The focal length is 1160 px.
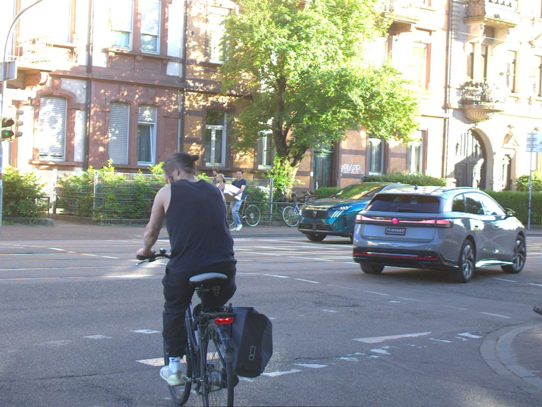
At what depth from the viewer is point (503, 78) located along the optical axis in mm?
52546

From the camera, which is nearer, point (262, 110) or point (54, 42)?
point (54, 42)

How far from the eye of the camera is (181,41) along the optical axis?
39.6 m

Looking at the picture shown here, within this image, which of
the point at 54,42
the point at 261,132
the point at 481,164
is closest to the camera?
the point at 54,42

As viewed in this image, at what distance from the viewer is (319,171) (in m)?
44.7

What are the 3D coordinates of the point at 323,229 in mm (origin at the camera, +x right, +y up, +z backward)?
(1367, -659, -30236)

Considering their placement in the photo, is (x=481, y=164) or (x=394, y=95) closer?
(x=394, y=95)

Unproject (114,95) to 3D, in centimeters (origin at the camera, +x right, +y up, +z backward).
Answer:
(-511, 349, -3787)

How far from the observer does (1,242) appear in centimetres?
2426

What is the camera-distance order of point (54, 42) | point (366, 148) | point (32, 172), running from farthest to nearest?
1. point (366, 148)
2. point (54, 42)
3. point (32, 172)

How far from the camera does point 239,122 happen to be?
138ft

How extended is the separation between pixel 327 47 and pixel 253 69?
9.99ft

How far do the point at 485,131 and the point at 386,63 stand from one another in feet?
43.4

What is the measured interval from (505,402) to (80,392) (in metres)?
3.32

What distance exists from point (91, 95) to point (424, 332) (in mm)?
25895

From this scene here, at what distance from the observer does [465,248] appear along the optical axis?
1832 centimetres

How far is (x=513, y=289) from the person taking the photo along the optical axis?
18.6 metres

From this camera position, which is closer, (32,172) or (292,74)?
(32,172)

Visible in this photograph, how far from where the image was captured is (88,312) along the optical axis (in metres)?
12.6

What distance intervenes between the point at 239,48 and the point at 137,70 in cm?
366

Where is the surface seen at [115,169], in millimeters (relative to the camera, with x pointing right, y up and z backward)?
(-4468, 967, -33293)

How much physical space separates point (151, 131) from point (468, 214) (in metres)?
22.4

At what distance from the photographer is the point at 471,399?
9.13 metres
